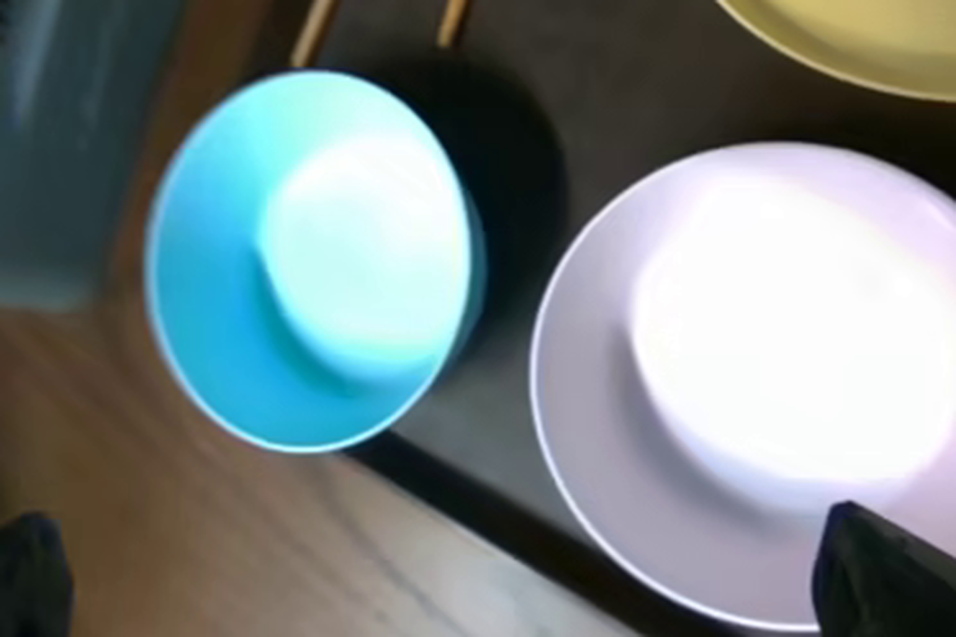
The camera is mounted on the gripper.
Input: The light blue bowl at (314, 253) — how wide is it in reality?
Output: Best guess: 0.117 meters.
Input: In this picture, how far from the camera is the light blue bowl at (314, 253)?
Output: Estimated at 0.308 meters.
